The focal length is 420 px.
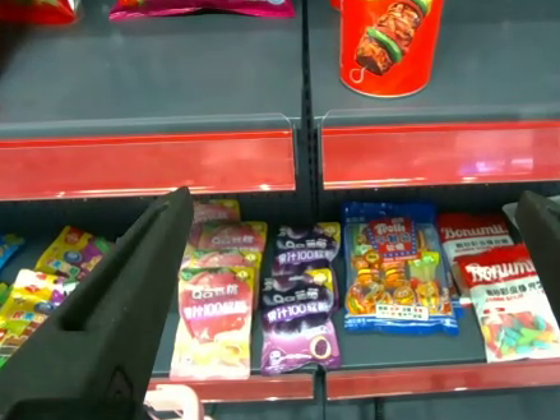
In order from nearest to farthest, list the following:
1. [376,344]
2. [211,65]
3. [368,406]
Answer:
[211,65] < [376,344] < [368,406]

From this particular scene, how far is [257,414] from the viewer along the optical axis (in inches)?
35.48

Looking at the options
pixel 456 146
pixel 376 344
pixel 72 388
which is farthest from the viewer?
pixel 376 344

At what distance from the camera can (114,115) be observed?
0.283 metres

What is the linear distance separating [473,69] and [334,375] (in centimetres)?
43.1

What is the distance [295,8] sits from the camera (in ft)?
1.288

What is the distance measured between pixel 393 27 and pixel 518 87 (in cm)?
9.7

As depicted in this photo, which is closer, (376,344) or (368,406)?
(376,344)

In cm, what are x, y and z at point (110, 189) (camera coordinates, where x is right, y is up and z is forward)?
(-10.9, 1.3, 28.3)

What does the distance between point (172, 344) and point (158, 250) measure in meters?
0.553

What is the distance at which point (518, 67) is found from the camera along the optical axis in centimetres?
28.1

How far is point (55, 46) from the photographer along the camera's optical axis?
1.217 ft

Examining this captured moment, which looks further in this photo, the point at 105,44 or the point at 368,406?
the point at 368,406

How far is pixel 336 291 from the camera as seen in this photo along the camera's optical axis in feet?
2.032

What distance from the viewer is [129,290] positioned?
0.286 feet

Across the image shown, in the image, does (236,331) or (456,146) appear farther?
(236,331)

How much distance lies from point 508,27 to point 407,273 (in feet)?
1.229

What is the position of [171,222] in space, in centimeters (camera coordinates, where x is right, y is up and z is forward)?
(-2.7, -0.4, 10.9)

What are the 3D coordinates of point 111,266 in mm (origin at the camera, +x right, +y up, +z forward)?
(-35, -12, 92)

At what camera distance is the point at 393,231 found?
0.654 metres

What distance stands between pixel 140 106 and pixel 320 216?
0.479m

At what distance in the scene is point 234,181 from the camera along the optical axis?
270mm
